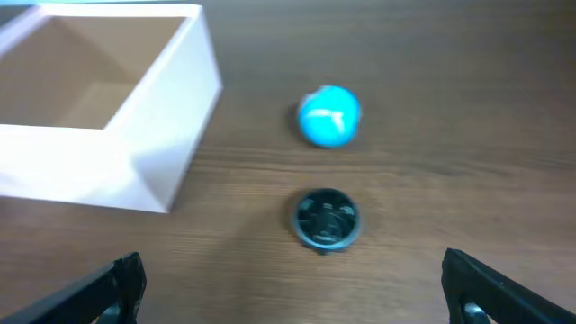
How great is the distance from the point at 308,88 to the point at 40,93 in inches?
11.92

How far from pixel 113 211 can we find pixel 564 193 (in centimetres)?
40.9

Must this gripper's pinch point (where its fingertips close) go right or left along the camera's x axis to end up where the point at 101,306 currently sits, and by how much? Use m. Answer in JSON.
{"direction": "left", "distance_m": 0.048}

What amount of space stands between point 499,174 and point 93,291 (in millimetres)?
323

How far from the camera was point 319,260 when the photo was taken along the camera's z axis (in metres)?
0.23

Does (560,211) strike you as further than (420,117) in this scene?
No

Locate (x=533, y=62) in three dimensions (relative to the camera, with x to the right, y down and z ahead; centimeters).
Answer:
(32.9, -13.1, 38.3)

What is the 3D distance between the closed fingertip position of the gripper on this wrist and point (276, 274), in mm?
142

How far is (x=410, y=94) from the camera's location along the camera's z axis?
0.35m

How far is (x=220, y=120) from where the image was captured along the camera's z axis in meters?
0.34

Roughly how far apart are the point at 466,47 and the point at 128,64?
0.46 metres

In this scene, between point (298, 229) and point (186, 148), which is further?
point (186, 148)

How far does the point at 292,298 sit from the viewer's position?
0.21 metres

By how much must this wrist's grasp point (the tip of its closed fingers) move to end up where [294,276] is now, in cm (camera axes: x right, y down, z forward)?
(0.7, 5.4, 12.9)

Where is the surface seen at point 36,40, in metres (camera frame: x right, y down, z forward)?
(-0.264, -0.128, 0.307)

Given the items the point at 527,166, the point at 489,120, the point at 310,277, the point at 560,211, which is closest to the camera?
the point at 310,277

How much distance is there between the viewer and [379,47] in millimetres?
424

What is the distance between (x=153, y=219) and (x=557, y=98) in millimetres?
460

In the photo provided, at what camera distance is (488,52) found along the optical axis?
1.319ft

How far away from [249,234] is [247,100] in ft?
0.58

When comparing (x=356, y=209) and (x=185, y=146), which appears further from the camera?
(x=185, y=146)

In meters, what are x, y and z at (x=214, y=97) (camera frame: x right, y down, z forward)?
(-0.088, -0.079, 0.363)

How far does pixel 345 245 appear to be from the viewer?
217 millimetres

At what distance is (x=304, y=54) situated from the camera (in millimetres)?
422

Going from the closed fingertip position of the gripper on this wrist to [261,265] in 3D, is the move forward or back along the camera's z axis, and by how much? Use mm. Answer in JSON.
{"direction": "forward", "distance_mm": 137}

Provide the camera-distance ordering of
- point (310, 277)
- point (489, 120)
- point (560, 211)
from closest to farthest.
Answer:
point (310, 277) < point (560, 211) < point (489, 120)

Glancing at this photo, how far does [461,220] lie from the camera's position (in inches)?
9.71
